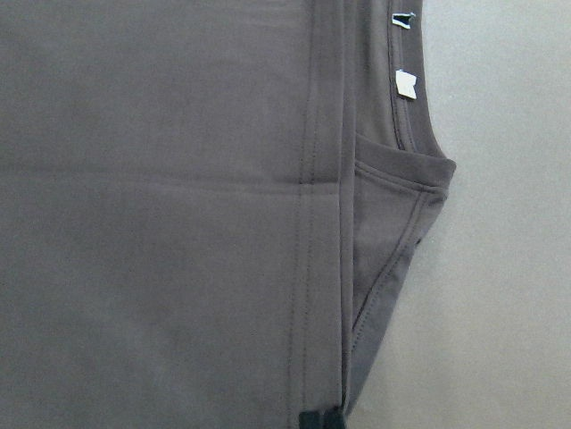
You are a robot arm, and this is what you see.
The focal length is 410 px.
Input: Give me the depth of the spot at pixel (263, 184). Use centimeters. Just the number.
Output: 21.8
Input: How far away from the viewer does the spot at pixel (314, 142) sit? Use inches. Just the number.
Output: 9.2
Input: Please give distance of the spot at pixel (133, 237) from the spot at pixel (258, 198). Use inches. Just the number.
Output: 2.5
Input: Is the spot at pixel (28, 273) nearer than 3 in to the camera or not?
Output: Nope
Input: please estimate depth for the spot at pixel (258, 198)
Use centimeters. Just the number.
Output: 21.4
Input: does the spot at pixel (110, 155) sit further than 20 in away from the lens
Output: Nope
